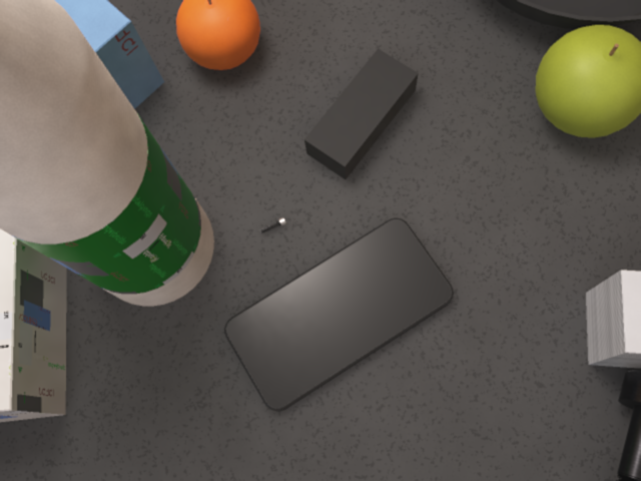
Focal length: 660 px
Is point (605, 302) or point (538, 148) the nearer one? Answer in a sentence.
Of point (605, 302) and point (538, 148), the lower depth value goes to point (605, 302).
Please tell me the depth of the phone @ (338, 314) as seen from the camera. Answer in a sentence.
The image puts the phone @ (338, 314) at a depth of 44.7 centimeters.
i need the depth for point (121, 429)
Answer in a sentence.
Relative to the camera, point (121, 429) sits at a depth of 44.2 centimeters.
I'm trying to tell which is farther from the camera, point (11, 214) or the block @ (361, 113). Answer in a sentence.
Out of point (11, 214) and the block @ (361, 113), the one further from the camera is the block @ (361, 113).
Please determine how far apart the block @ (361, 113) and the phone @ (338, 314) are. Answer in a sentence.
The actual distance between the block @ (361, 113) and the phone @ (338, 314) is close to 14.3 centimeters.
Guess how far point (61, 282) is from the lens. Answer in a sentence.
The estimated depth of point (61, 282) from the camera is 46.5 centimeters.
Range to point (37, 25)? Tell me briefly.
The range from the camera to point (37, 25) is 23.9 centimeters.
